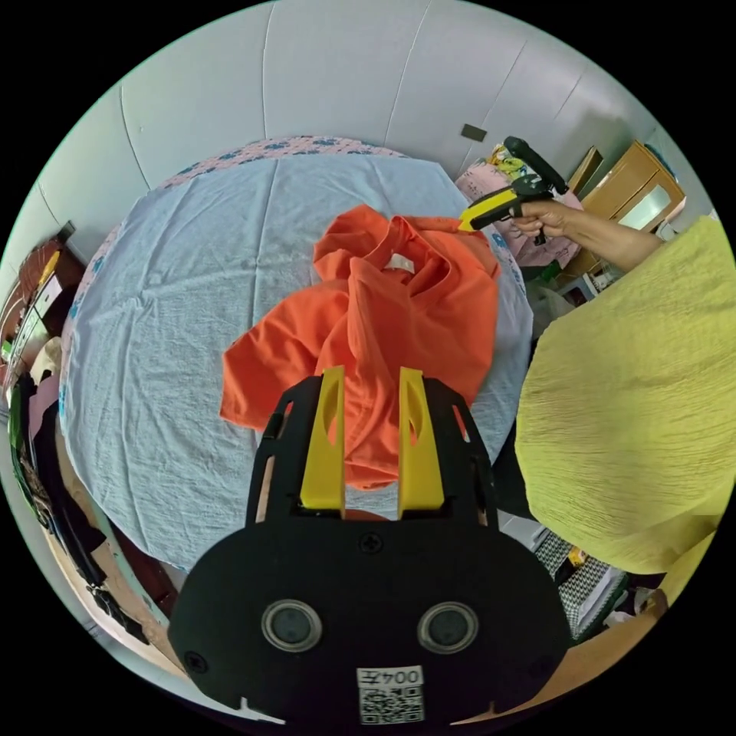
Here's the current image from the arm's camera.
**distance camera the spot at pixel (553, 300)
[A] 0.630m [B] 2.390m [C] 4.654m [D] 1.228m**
[D] 1.228m

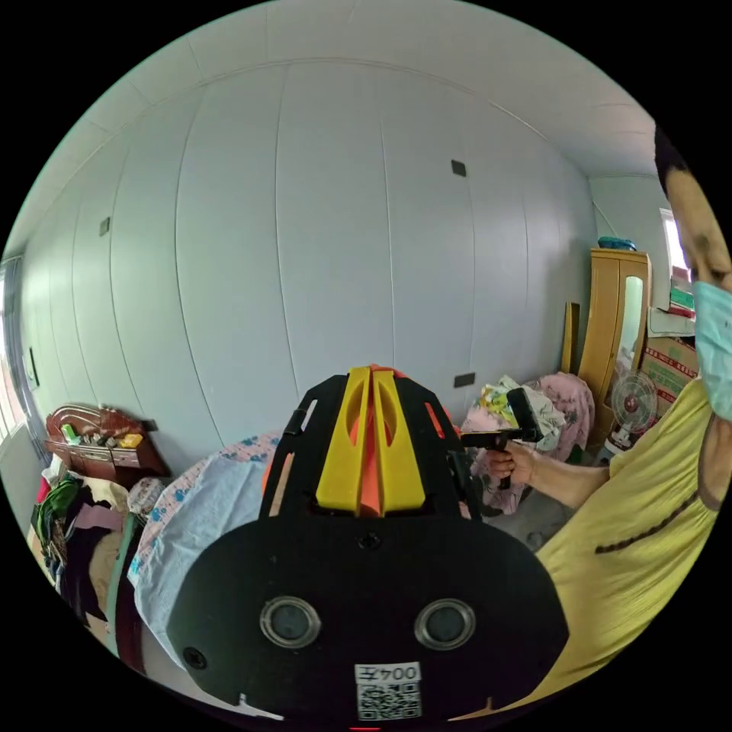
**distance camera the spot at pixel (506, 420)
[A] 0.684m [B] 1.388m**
[B] 1.388m

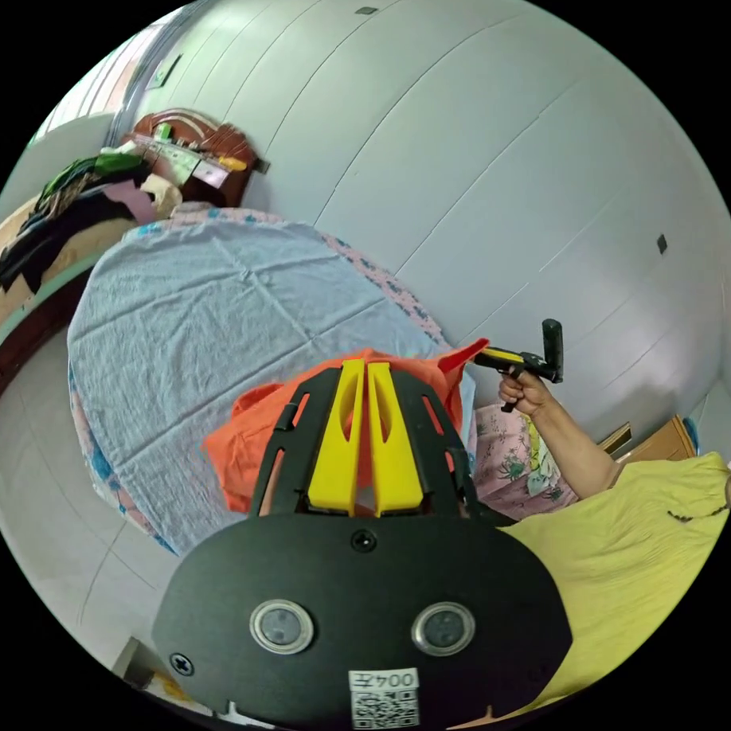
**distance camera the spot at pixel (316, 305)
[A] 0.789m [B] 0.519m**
[A] 0.789m

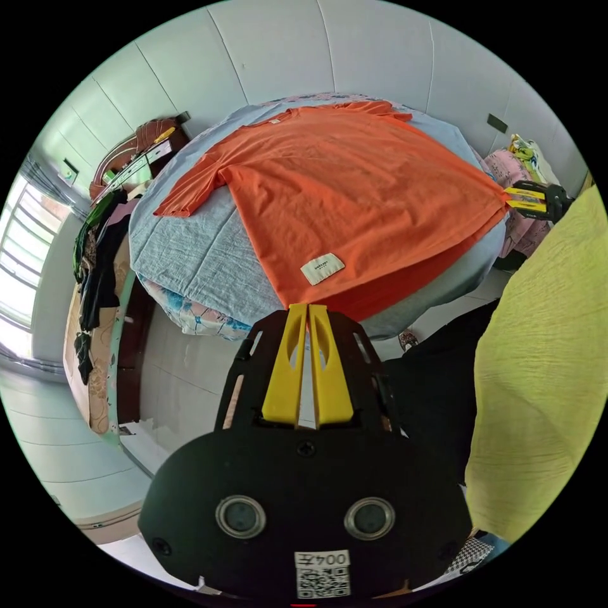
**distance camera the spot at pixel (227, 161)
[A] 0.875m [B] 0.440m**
[B] 0.440m

